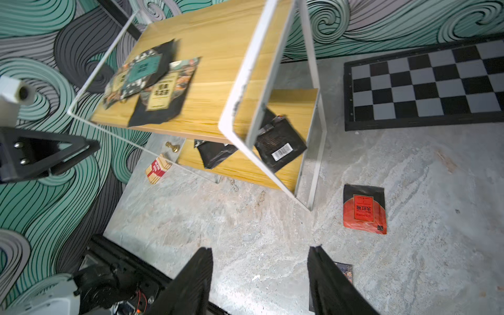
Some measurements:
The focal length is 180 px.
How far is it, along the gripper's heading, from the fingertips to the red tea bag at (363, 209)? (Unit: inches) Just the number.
8.9

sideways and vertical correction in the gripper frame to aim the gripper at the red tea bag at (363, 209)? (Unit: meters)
0.225 to the right, then 0.176 down

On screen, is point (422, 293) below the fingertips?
yes

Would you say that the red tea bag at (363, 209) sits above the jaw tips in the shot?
yes

